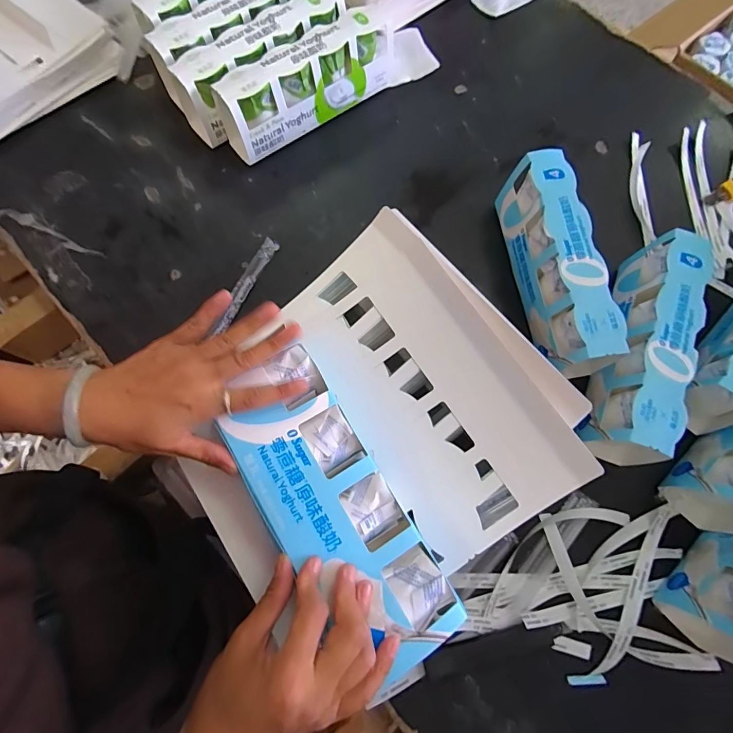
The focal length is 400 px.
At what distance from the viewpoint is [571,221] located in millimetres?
458

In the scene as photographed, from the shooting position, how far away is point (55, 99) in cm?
60.6

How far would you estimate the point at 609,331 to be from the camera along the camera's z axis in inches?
16.68

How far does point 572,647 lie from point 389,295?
417 mm

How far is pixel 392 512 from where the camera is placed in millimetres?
321

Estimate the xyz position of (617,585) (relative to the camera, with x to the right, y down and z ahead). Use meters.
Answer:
(0.279, 0.243, 0.440)

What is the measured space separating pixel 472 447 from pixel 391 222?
23.2cm

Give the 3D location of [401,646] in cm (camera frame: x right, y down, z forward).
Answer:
(2.5, 20.1, 28.4)

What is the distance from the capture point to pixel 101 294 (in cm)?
51.4

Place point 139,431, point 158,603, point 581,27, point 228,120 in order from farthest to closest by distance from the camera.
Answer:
point 581,27 → point 228,120 → point 158,603 → point 139,431

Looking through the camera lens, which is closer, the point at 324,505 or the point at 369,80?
the point at 324,505

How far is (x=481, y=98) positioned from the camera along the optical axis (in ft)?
2.11

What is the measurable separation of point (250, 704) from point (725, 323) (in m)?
0.64

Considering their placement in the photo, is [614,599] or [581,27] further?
[581,27]

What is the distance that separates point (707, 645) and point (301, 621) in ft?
1.46

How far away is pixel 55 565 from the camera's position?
0.33m

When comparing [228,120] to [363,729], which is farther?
[228,120]

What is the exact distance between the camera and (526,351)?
357 millimetres

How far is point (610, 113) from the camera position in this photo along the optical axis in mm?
624

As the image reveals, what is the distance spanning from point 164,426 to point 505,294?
489 millimetres

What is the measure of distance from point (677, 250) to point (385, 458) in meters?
0.41

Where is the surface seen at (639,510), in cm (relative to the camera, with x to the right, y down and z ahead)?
(31.9, 16.8, 46.1)

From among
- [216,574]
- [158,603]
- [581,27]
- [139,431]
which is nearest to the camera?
[139,431]
